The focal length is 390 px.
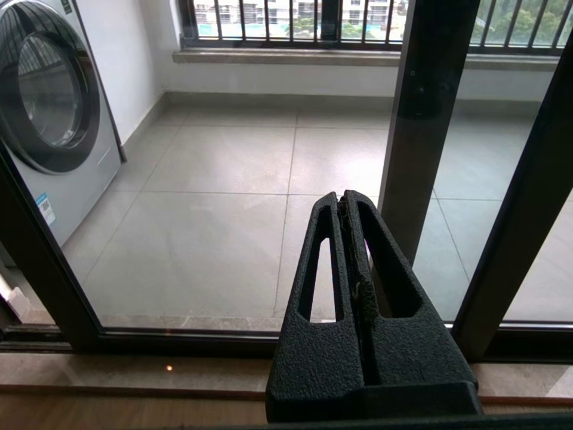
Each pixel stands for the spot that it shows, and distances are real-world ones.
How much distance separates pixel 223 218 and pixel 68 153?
518 millimetres

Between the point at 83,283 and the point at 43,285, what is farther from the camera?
the point at 83,283

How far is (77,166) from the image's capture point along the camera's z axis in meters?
1.270

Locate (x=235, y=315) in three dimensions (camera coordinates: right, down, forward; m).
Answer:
(-0.142, 0.283, 1.105)

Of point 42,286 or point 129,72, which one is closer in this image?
point 42,286

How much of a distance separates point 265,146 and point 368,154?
0.467 meters

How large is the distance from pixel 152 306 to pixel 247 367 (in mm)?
350

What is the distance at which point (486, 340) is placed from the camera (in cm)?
89.5

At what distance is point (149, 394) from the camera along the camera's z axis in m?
0.918

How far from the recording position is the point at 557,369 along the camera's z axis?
0.941m

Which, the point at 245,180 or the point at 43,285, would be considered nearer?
the point at 43,285

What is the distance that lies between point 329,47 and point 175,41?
2.540 feet

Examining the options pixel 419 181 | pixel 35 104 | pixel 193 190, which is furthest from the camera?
pixel 193 190

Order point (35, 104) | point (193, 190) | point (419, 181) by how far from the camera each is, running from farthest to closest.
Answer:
point (193, 190)
point (35, 104)
point (419, 181)

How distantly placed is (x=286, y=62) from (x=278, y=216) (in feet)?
3.041

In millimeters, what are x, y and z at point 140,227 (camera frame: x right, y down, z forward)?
(-499, 43, 1363)

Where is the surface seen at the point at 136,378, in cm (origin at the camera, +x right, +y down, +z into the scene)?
(-34.9, 38.4, 92.8)

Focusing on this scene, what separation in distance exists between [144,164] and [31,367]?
907mm

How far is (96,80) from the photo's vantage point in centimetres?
137.0

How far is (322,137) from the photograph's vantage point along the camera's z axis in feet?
5.950

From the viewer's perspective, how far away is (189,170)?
5.319 ft

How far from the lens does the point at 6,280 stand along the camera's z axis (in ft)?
3.362

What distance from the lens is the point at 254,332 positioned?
0.972 metres
